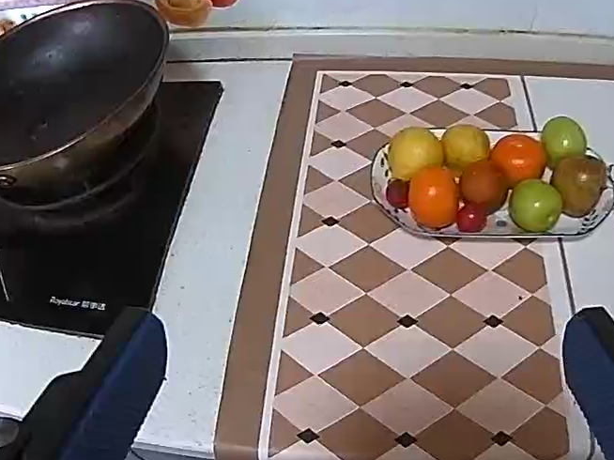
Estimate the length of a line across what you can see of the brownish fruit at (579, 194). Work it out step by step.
Real size ~ 6.6 cm
Endpoints: (579, 155), (579, 217)
Size in the image = 217 - 155 = 62 px
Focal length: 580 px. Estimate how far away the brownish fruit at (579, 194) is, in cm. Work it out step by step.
Distance = focal length * real size / size in the image = 580 * 6.6 / 62 = 61.7 cm
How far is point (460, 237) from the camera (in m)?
0.603
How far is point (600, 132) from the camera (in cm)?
71.7
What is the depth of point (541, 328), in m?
0.522
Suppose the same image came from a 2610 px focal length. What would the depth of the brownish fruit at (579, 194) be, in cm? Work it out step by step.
Distance = focal length * real size / size in the image = 2610 * 6.6 / 62 = 277.8 cm
